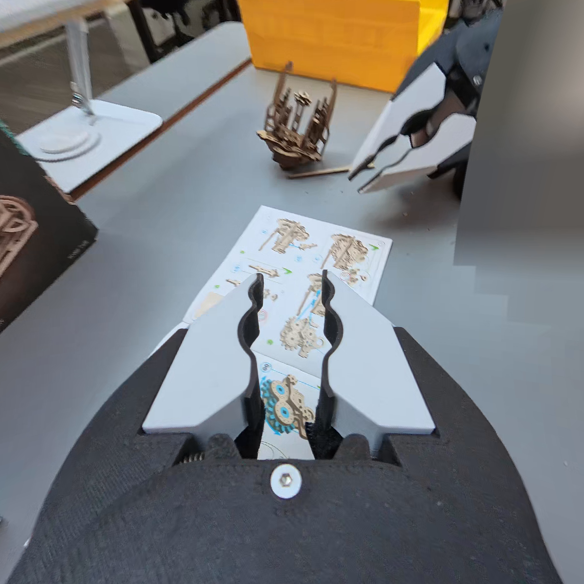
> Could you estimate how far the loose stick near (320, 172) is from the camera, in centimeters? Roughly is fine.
32
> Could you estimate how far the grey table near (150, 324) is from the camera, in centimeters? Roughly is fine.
22
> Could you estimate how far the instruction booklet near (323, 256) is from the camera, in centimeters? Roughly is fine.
25
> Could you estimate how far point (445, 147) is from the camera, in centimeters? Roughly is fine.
22
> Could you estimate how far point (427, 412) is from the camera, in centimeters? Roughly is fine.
7
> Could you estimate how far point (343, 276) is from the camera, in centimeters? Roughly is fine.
24
